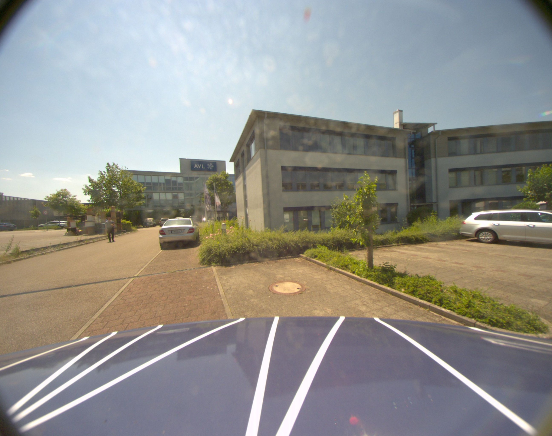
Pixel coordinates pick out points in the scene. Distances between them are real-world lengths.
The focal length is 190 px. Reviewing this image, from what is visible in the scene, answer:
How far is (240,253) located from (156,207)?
42798 millimetres

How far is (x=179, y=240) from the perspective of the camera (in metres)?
9.18

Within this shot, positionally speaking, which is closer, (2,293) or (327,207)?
(2,293)

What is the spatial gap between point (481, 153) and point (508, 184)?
4042mm

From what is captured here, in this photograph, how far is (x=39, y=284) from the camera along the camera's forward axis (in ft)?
16.9

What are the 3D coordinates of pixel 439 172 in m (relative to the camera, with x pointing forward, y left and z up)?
(19.81, -16.54, 4.85)

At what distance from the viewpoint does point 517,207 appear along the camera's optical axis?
15096mm

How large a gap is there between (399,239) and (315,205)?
7.80 m

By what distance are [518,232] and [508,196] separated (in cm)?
1817

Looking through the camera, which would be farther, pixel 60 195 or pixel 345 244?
pixel 60 195

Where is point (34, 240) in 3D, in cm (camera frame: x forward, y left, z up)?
(1634, 2049, -171)

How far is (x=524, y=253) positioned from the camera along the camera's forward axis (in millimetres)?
7044

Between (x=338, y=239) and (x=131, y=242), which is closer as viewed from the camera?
(x=338, y=239)

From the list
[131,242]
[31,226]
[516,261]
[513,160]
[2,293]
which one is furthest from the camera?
[31,226]

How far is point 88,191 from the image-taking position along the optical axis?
1111 inches

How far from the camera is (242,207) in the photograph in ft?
76.4

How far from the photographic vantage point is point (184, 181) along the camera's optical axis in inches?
1727

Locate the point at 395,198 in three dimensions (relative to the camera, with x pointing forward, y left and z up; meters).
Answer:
(18.90, -11.58, 2.07)

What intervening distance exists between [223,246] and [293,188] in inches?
403

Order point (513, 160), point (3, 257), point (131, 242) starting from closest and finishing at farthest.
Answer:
point (3, 257) < point (131, 242) < point (513, 160)

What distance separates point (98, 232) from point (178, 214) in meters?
17.8

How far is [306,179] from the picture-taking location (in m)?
15.8

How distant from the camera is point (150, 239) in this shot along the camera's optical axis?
15.0m
